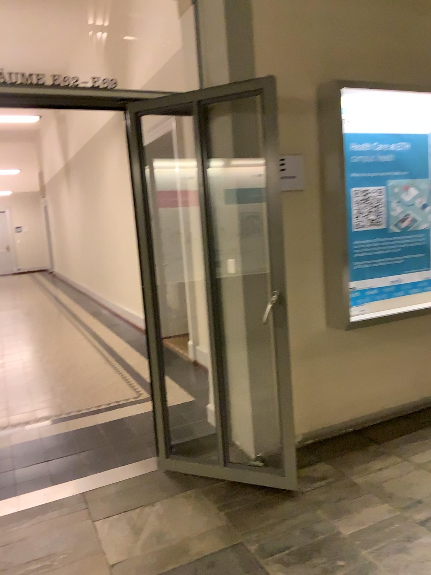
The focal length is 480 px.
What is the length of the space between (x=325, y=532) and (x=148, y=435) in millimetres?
1470

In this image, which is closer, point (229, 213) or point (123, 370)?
point (229, 213)

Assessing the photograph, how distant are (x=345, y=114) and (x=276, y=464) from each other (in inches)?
84.0

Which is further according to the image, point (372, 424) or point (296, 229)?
point (372, 424)

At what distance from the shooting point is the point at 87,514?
2434 millimetres

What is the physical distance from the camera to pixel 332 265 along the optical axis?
2975 millimetres

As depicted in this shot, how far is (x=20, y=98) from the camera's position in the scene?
8.23 ft

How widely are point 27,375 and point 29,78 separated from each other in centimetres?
309

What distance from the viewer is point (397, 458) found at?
9.18 ft

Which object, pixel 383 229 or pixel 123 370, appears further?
pixel 123 370

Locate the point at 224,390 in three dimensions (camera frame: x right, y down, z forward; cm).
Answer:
(6, 61, 268)

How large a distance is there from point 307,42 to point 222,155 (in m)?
0.85

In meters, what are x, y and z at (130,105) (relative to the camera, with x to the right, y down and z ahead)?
(-0.47, -0.98, 2.68)

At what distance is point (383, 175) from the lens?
3.12 meters

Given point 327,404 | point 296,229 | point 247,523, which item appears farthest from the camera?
point 327,404

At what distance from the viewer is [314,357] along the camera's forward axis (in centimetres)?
307

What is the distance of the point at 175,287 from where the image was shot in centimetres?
479

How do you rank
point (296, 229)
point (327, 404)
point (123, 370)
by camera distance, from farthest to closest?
point (123, 370)
point (327, 404)
point (296, 229)

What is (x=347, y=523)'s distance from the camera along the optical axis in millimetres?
2240

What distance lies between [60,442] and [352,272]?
7.49ft

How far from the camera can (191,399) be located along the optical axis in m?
3.71

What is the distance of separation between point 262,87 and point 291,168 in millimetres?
704

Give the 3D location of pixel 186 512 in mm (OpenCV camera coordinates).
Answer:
(-141, 1156, 2393)
